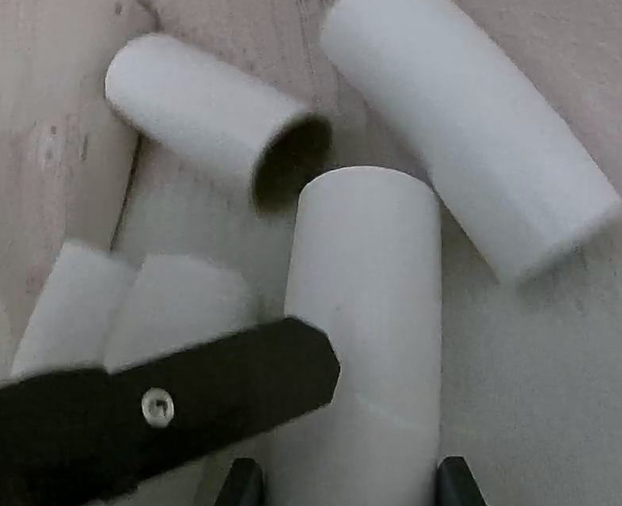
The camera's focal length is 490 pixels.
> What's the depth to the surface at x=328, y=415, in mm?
105 millimeters from the camera.
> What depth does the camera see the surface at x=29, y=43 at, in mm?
179 millimeters from the camera.
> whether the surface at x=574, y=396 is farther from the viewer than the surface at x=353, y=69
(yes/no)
No.
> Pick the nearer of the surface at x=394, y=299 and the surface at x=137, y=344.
The surface at x=394, y=299 is nearer the lens.
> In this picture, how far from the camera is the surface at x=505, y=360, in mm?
133 millimeters from the camera.
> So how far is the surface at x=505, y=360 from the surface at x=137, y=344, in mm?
Close to 111 millimeters.
